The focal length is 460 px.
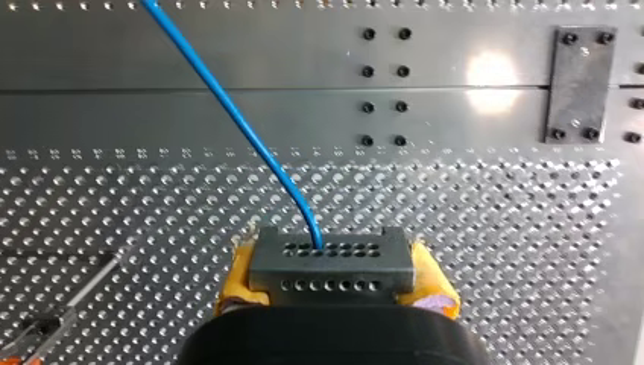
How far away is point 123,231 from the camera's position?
1.453 feet

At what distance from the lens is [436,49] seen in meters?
0.40

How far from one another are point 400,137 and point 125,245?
28.3 cm

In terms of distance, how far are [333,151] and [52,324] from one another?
26.1cm

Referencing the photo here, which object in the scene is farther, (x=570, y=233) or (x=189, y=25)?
(x=570, y=233)

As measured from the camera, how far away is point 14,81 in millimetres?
401

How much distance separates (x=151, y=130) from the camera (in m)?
0.41

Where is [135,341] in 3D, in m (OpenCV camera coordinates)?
(-0.196, 0.152, 0.478)

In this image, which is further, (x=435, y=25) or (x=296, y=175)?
(x=296, y=175)

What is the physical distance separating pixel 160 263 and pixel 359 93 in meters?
0.25

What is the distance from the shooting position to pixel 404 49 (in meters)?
0.40

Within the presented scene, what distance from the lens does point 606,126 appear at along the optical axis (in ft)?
1.36

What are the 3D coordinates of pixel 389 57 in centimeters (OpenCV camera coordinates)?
(5.7, -12.0, 39.7)

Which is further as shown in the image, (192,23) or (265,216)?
(265,216)

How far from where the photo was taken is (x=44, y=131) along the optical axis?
1.359 feet

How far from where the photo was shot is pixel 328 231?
0.45 meters

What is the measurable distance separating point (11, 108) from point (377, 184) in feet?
1.10

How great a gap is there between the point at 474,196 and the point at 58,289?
41.9cm

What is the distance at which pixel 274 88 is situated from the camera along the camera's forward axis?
40.5cm

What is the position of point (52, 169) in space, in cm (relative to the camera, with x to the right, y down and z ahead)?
(-25.1, -2.4, 42.4)

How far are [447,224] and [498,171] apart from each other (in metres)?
0.07
